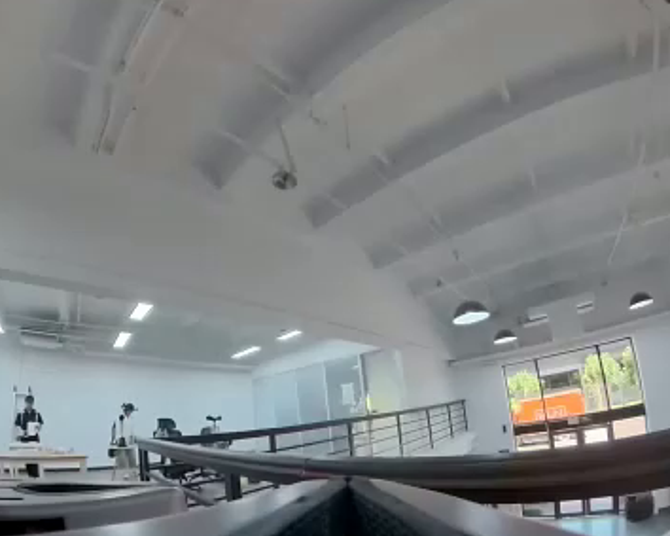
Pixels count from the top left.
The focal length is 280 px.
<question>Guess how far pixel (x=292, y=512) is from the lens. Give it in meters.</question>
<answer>I'd say 0.065 meters.</answer>
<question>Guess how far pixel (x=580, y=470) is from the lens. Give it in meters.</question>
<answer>I'd say 0.252 meters.</answer>
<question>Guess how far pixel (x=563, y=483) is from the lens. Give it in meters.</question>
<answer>I'd say 0.257 meters.</answer>
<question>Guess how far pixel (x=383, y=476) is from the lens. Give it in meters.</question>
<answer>I'd say 0.445 meters.</answer>
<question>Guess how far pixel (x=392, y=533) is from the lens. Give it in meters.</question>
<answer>I'd say 0.060 meters.</answer>
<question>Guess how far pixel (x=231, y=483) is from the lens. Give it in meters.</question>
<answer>I'd say 0.777 meters.</answer>
